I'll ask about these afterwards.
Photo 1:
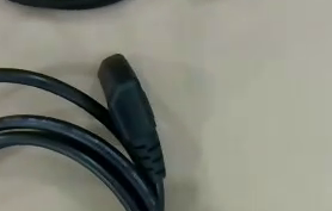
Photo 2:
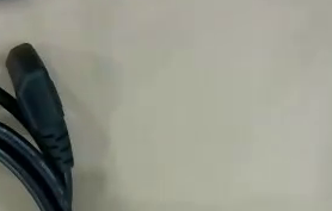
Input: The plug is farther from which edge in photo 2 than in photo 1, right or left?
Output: right
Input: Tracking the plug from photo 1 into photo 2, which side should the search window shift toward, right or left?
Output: left
